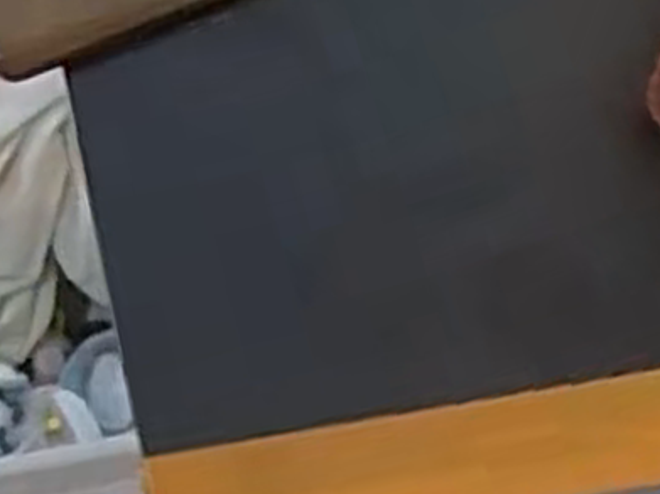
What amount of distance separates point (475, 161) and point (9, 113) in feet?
2.282

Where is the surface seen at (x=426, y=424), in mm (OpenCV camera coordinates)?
(30, 57, 448)

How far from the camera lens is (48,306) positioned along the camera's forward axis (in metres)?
1.249

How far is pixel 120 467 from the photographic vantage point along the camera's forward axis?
955 millimetres

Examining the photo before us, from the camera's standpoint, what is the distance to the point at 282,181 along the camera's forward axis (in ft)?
1.677

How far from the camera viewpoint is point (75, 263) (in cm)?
123.6

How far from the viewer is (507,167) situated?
1.749ft

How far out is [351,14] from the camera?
24.17 inches

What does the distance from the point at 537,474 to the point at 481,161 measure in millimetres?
143

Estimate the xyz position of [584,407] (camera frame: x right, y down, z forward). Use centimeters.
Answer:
(8.2, 5.2, 45.7)

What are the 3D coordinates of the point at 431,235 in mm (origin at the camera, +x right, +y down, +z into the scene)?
(36, -5, 491)

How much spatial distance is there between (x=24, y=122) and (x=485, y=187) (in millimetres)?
708

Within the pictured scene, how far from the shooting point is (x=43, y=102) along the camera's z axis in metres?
1.133

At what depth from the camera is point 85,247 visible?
1.229m

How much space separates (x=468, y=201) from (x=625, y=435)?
0.352 feet

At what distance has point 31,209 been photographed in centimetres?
117.4
